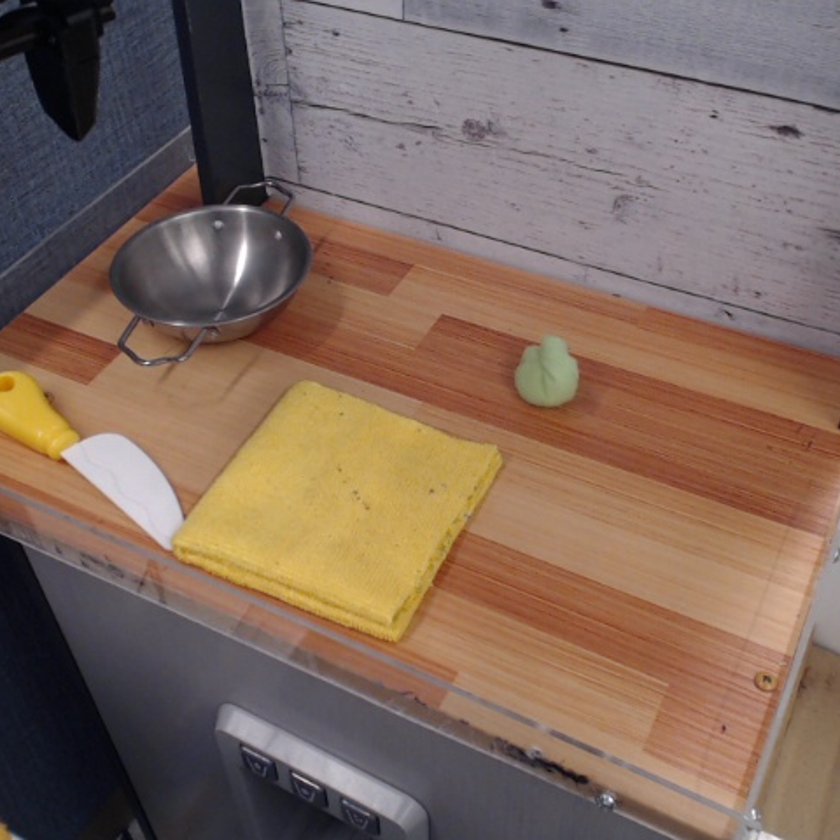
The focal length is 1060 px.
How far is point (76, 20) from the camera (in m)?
0.364
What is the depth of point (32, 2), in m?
0.371
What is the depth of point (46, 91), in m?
0.400
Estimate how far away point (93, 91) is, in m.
0.388
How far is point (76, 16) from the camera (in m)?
0.364
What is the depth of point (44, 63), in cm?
38.7
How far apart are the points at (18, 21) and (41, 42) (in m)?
0.010
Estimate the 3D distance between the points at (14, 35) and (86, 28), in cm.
2.4
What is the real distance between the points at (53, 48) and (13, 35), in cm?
1.5
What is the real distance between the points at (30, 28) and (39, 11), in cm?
0.9
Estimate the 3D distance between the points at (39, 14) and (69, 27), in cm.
1.3
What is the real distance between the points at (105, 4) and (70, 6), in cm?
1.6
